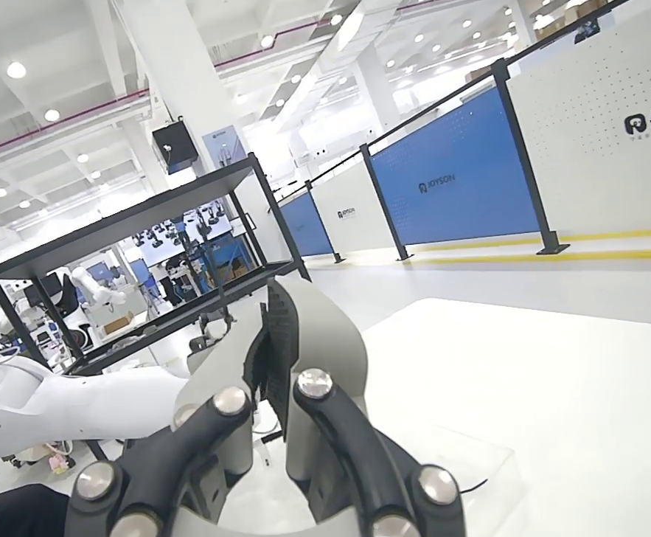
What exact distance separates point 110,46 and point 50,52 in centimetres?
51.9

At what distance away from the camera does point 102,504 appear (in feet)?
0.190

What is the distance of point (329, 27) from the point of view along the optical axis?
175.94 inches

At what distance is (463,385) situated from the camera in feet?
1.540

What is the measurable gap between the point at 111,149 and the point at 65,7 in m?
1.619

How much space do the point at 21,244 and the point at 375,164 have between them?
4.401 meters

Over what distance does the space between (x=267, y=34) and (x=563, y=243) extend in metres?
3.734

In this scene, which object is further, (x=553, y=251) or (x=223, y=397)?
(x=553, y=251)

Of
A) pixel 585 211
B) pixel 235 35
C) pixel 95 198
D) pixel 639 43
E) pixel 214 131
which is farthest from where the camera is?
pixel 95 198

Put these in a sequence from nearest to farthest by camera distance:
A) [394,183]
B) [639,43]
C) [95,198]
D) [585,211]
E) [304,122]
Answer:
1. [639,43]
2. [585,211]
3. [394,183]
4. [95,198]
5. [304,122]

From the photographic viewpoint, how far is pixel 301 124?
15.857 ft

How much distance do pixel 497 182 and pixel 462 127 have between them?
43.6 cm

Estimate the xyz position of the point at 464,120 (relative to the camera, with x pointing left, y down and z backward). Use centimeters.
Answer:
(-90.2, -97.7, -243.5)

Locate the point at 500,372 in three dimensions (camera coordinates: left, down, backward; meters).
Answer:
(-0.216, 0.129, -0.467)

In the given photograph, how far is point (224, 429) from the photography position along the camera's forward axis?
7.4 cm

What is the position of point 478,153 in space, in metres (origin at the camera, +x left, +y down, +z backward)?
(-0.986, -0.750, -2.425)

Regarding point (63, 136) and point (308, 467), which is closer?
point (308, 467)

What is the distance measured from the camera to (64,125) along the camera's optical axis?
3270mm

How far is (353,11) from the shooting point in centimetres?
417.7

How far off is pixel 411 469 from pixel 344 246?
12.000ft

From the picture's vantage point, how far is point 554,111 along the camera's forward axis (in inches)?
77.80

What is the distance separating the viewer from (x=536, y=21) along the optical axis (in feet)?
16.755

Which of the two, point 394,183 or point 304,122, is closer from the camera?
point 394,183
